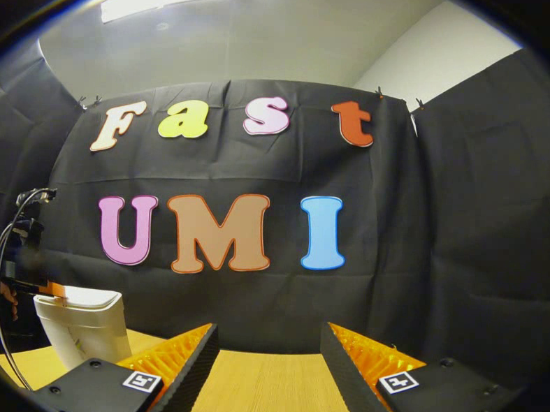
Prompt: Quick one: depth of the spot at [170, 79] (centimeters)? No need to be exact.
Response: 167 centimeters

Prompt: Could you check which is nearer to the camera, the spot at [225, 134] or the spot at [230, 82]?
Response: the spot at [225, 134]

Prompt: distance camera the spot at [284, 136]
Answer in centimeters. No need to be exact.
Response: 92 centimeters

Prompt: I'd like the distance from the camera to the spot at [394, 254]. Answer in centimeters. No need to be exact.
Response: 77 centimeters

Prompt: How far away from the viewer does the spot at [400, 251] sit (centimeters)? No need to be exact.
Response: 77 centimeters

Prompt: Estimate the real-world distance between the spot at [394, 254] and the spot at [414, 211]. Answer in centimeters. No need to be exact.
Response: 22 centimeters

